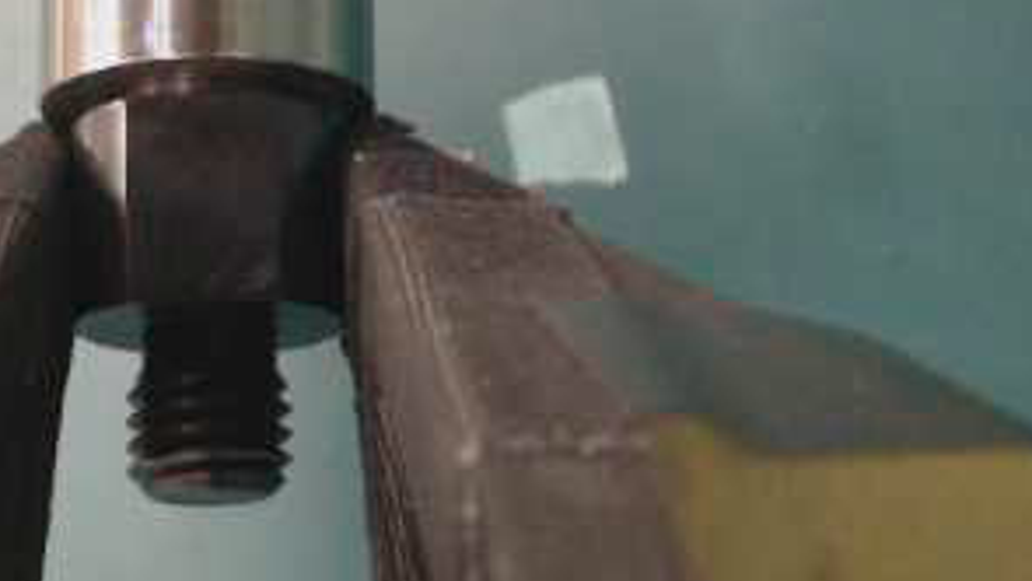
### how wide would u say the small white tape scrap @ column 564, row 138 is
0.011 m.

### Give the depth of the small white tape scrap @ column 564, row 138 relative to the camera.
0.231 m.

